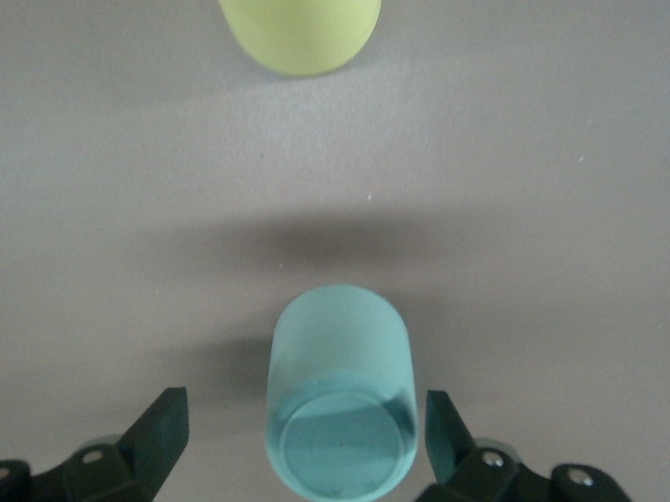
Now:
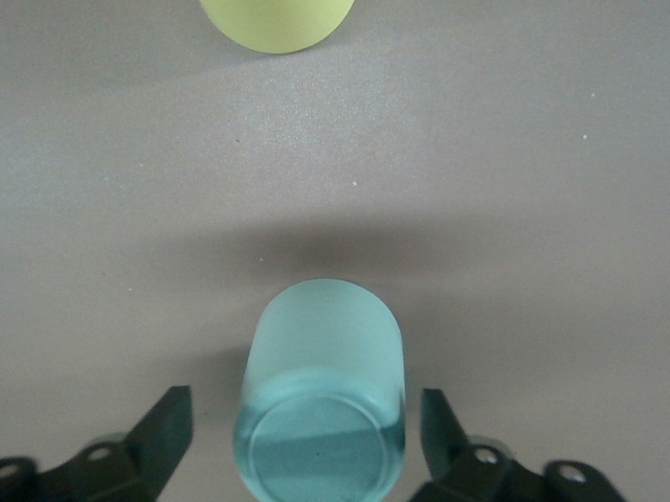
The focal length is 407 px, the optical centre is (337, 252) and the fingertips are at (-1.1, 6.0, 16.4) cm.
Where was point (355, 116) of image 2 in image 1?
[371, 135]
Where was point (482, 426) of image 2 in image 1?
[486, 424]
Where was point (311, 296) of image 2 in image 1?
[327, 303]
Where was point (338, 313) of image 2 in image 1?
[355, 317]
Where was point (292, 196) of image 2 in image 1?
[311, 207]
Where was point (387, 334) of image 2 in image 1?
[399, 334]
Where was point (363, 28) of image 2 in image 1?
[381, 55]
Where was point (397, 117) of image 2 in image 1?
[411, 137]
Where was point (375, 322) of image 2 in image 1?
[388, 324]
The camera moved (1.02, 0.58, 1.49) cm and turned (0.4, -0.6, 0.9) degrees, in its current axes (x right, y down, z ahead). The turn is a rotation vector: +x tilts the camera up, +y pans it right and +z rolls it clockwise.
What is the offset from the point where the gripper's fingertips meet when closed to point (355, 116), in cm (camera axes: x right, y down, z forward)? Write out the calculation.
In image 1: (371, 135)
Lens distortion: small
Corrected for the turn = (371, 135) rotated by (-0.4, 0.6, -0.9) degrees = (373, 137)
Shift in y = 137 - 116 = 21 px
Pixels from centre = 137 - 252 = -115 px
Depth = (focal length * move down - pixels from centre * move ahead) / shift = (407 * 0.58 - (-115) * 1.49) / 21 = (236.06 - (-171.35)) / 21 = 407.41 / 21 = 19.4 cm
Right of the camera = (x - centre x) * depth / focal length = (355 - 337) * 19.4 / 407 = 0.9 cm
Down from the camera = (y - centre y) * depth / focal length = (116 - 252) * 19.4 / 407 = -6.5 cm
From the fingertips = (right, down, depth) - fingertips = (0.9, -6.5, 19.4) - (-1.1, 6.0, 16.4) = (2.0, -12.5, 3.0) cm
Is that point where the fingertips would close? no
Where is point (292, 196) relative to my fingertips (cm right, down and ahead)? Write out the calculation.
In image 1: (311, 207)
Lens distortion: small
Corrected for the turn = (311, 207) rotated by (-0.4, 0.6, -0.9) degrees = (315, 210)
Shift in x = 315 - 292 = 23 px
Pixels from centre = 315 - 337 = -22 px
Depth = (focal length * move right - pixels from centre * move ahead) / shift = (407 * 1.02 - (-22) * 1.49) / 23 = (415.14 - (-32.78)) / 23 = 447.92 / 23 = 19.5 cm
Right of the camera = (x - centre x) * depth / focal length = (292 - 337) * 19.5 / 407 = -2.2 cm
Down from the camera = (y - centre y) * depth / focal length = (196 - 252) * 19.5 / 407 = -2.7 cm
From the fingertips = (right, down, depth) - fingertips = (-2.2, -2.7, 19.5) - (-1.1, 6.0, 16.4) = (-1.1, -8.7, 3.1) cm
Is that point where the fingertips would close? no
